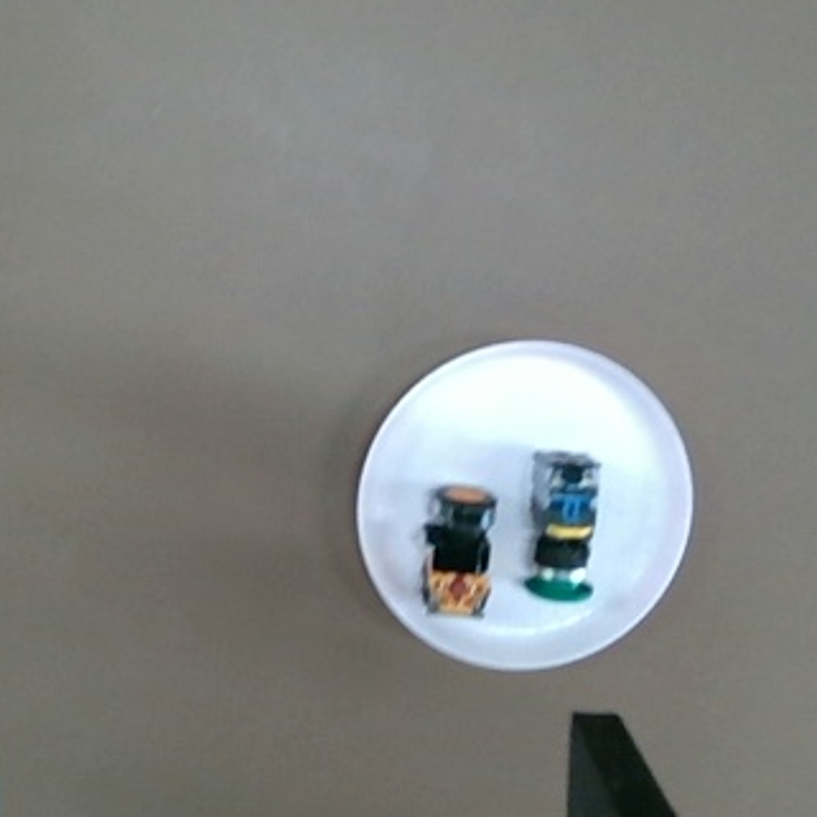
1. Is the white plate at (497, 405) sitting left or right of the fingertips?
right
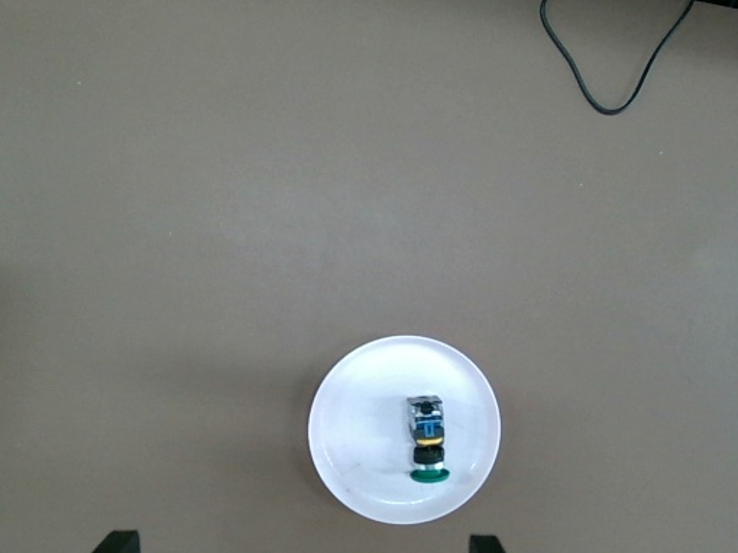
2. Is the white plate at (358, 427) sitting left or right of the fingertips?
right
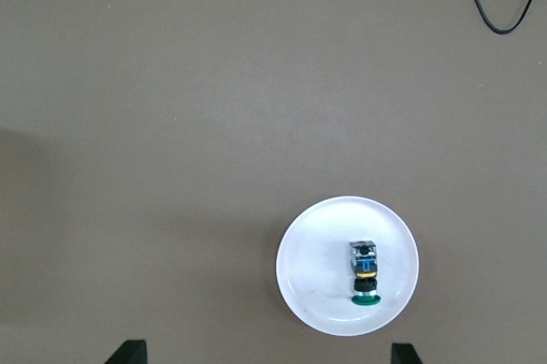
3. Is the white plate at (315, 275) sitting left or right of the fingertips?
right
